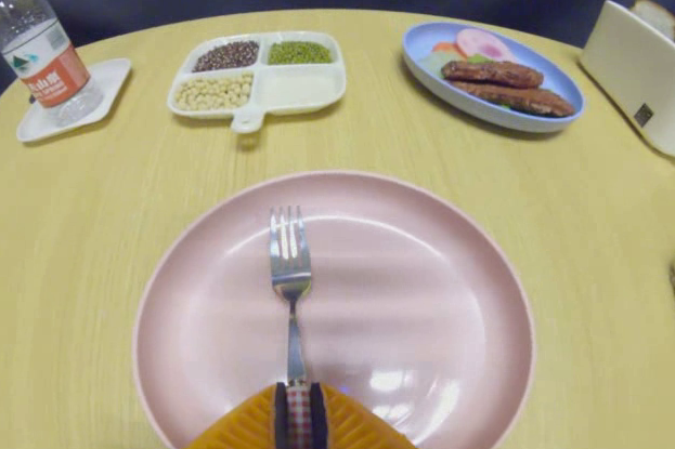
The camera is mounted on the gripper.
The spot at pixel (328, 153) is 0 centimetres above the work surface.
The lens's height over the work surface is 20 centimetres.
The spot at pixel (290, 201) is 2 centimetres above the work surface.
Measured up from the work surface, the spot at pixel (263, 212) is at 2 centimetres.
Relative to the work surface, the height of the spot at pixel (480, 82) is 3 centimetres.
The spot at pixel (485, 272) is 2 centimetres above the work surface.
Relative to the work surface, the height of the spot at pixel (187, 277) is 2 centimetres.
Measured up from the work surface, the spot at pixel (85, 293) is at 0 centimetres.
